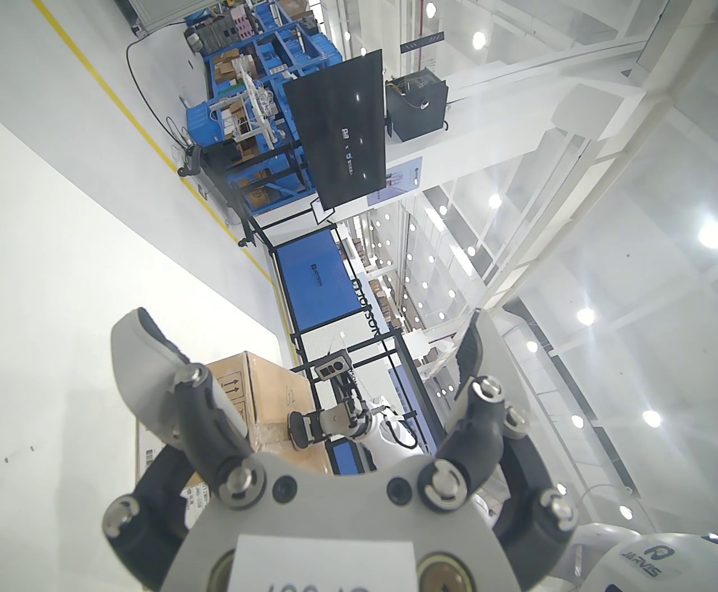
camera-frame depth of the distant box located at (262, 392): 0.36 metres
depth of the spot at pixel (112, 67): 1.67 metres
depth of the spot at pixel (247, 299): 2.67 metres
